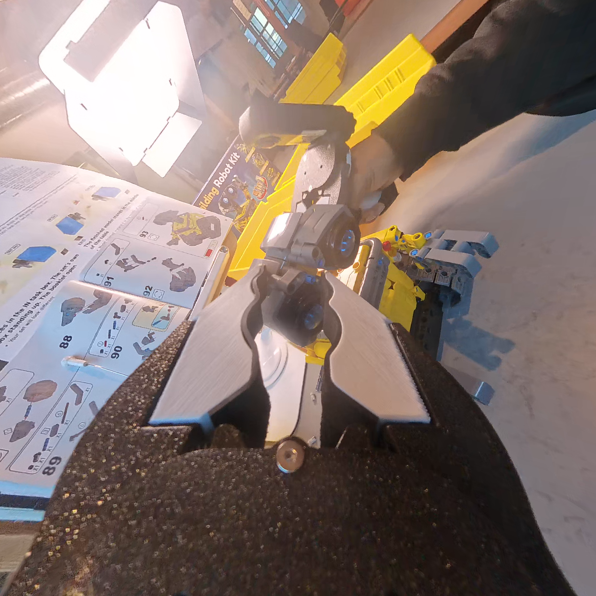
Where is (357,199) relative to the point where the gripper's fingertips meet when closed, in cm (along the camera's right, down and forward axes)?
(6.4, -9.2, 11.6)

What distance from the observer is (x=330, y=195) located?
0.26 metres

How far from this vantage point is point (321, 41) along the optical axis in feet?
7.82

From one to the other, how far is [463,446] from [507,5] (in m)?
0.36

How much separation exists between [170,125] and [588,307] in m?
0.83

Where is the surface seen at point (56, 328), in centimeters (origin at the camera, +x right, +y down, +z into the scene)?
(-24.0, 3.1, 24.8)

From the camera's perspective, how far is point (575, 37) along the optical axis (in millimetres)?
210

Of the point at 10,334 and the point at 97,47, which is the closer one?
the point at 10,334

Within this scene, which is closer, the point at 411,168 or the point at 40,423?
the point at 40,423

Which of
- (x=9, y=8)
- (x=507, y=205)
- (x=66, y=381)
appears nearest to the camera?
(x=66, y=381)

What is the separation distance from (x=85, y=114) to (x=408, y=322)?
619 millimetres

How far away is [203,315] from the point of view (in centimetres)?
9.8

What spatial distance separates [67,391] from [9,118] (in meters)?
4.07

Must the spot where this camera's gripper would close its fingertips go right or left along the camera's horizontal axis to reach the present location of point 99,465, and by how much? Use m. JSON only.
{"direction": "left", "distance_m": 0.043}

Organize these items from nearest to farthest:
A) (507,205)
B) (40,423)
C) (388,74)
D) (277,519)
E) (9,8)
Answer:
(277,519), (40,423), (507,205), (388,74), (9,8)

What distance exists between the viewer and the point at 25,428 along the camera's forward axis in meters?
0.20

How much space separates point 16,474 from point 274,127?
348mm

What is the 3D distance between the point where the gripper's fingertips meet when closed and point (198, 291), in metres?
0.20

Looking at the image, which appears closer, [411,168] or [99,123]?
[411,168]

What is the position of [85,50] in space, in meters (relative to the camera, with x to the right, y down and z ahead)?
(-0.310, -0.362, 0.366)

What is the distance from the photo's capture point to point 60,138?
2960 mm

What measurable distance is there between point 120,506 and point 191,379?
31mm

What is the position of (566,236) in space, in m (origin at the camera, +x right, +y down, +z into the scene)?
(0.218, -0.050, 0.203)

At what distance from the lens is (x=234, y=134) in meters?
0.66

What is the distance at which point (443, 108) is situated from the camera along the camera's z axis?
0.25m

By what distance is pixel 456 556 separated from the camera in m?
0.04

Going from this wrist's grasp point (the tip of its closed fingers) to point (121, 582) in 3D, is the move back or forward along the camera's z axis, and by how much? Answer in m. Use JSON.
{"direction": "back", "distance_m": 0.115}
